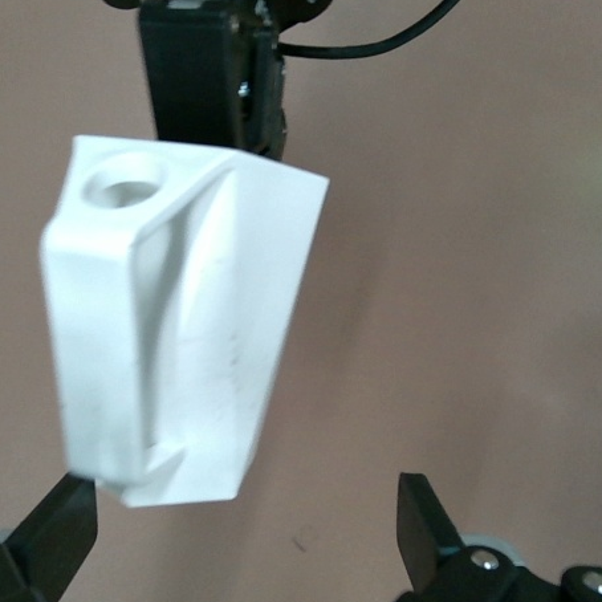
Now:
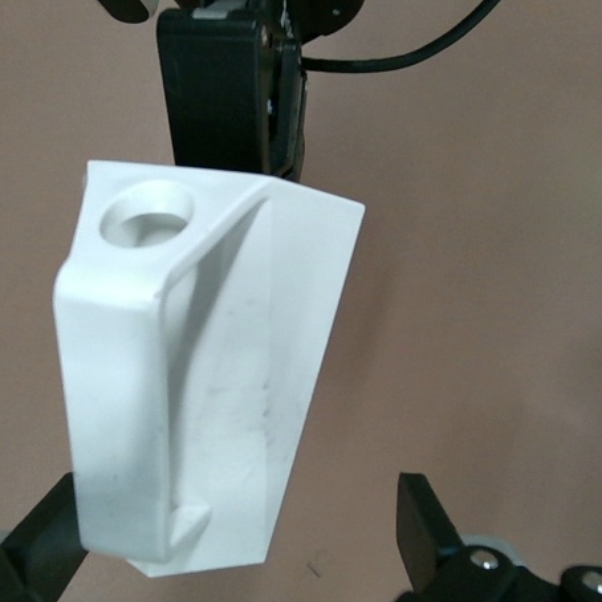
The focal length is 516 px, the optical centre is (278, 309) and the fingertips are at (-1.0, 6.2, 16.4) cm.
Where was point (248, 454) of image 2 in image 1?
[218, 399]
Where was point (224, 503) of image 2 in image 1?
[197, 443]
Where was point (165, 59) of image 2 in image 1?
[146, 44]
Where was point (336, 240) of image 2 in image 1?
[298, 210]
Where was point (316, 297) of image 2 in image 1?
[281, 260]
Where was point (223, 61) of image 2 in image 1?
[195, 47]
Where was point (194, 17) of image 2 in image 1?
[170, 7]
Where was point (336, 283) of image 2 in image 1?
[299, 248]
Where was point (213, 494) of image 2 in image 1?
[186, 434]
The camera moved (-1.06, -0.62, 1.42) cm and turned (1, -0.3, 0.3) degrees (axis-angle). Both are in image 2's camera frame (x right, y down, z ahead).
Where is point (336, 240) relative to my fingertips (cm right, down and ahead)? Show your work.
Match in image 1: (298, 210)
Lens distortion: small
Without the rotation = (298, 210) rotated by (-1, 0.3, -0.3) degrees = (300, 219)
Parallax in x = 300 - 336 = -36 px
Pixels from centre = 300 - 278 = 22 px
Depth = (focal length · move right - pixels from centre · move ahead) / parallax = (516 · (-1.06) - 22 · 1.42) / (-36) = (-546.96 - 31.24) / (-36) = -578.2 / (-36) = 16.1 cm
Right of the camera = (x - centre x) · depth / focal length = (336 - 278) · 16.1 / 516 = 1.8 cm
Down from the camera = (y - centre y) · depth / focal length = (240 - 309) · 16.1 / 516 = -2.2 cm
From the fingertips = (right, down, depth) - fingertips = (1.8, -2.2, 16.1) - (-1.0, 6.2, 16.4) = (2.8, -8.4, -0.3) cm
Between the fingers? no
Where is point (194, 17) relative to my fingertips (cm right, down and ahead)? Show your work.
Match in image 1: (170, 7)
Lens distortion: small
Without the rotation = (170, 7) rotated by (-1, 0.3, -0.3) degrees = (172, 20)
Parallax in x = 172 - 194 = -22 px
Pixels from centre = 172 - 278 = -106 px
Depth = (focal length · move right - pixels from centre · move ahead) / parallax = (516 · (-1.06) - (-106) · 1.42) / (-22) = (-546.96 - (-150.52)) / (-22) = -396.44 / (-22) = 18.0 cm
Right of the camera = (x - centre x) · depth / focal length = (194 - 278) · 18.0 / 516 = -2.9 cm
Down from the camera = (y - centre y) · depth / focal length = (17 - 309) · 18.0 / 516 = -10.2 cm
From the fingertips = (right, down, depth) - fingertips = (-2.9, -10.2, 18.0) - (-1.0, 6.2, 16.4) = (-1.9, -16.4, 1.6) cm
Between the fingers? no
